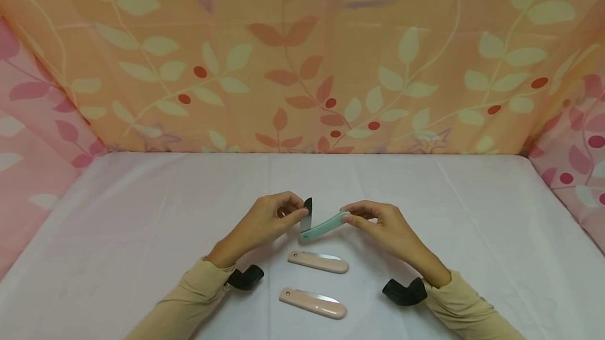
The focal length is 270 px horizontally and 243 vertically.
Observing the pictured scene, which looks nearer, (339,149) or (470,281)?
(470,281)

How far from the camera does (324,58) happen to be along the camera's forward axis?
0.45 meters

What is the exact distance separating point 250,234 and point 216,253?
0.05 m

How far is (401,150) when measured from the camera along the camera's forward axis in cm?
63.0

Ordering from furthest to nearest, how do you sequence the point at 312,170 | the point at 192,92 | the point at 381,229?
the point at 312,170, the point at 192,92, the point at 381,229

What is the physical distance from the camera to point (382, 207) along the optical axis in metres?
0.40

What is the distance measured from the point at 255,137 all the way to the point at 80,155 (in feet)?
1.24

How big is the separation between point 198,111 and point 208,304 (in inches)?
15.62

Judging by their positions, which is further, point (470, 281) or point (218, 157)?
point (218, 157)

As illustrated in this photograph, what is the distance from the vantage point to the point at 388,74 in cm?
46.9

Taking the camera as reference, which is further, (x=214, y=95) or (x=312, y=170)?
(x=312, y=170)

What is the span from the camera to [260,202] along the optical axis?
1.314 feet

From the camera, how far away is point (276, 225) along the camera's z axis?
380 mm

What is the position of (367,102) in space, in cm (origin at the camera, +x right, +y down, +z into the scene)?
(12.8, -14.7, 52.3)

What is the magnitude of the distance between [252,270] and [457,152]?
1.785 ft

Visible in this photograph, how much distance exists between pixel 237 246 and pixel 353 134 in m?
0.37

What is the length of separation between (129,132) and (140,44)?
230 millimetres

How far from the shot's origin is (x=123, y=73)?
0.48 meters

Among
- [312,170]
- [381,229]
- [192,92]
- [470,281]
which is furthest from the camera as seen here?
[312,170]

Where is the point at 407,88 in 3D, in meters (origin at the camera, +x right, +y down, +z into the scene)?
(0.193, -0.167, 0.492)

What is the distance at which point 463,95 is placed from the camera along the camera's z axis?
0.50 metres

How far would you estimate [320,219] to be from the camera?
0.50 metres

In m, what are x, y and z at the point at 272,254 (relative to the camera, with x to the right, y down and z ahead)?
(-0.051, 0.161, 0.462)
